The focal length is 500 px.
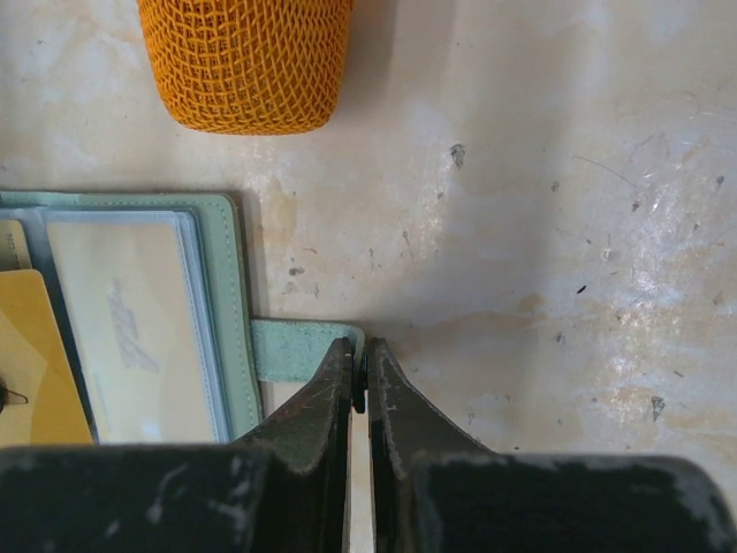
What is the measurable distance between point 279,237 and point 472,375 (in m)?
0.071

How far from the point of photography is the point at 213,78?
0.338 feet

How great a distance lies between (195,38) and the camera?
10.0 centimetres

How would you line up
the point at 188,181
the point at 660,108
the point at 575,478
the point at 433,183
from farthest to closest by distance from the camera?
the point at 188,181, the point at 433,183, the point at 660,108, the point at 575,478

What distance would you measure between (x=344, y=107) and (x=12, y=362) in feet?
0.497

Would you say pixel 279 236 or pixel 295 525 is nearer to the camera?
pixel 295 525

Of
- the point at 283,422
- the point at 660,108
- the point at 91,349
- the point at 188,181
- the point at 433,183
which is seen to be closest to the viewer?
the point at 283,422

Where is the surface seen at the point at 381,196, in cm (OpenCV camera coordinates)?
(0.4, -2.2, 13.9)

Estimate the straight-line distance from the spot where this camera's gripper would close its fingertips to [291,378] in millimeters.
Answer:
31

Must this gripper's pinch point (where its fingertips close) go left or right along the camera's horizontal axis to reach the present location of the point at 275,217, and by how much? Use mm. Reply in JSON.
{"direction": "left", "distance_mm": 27}

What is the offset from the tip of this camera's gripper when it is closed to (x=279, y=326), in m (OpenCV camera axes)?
(-0.027, -0.005, 0.012)

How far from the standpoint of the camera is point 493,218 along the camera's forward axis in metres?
0.131

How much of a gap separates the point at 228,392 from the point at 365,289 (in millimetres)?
66

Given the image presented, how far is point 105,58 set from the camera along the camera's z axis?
0.515 feet

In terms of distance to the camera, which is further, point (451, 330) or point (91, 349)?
point (91, 349)

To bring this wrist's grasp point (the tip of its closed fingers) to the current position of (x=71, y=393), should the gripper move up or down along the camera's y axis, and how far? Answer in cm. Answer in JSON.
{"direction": "down", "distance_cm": 2.3}

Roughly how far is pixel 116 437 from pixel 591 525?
0.692 feet

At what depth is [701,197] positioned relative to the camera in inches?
4.48

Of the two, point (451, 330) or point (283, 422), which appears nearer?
point (283, 422)

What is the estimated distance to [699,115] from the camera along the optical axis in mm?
110

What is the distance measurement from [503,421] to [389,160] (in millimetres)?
81

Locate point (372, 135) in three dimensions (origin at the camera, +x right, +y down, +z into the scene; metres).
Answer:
(0.001, -0.038, 0.136)

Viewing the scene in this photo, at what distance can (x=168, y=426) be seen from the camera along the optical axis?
189 mm

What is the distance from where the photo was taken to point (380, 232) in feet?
0.465

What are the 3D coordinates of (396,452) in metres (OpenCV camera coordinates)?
(0.004, 0.025, 0.070)

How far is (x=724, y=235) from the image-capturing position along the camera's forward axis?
114mm
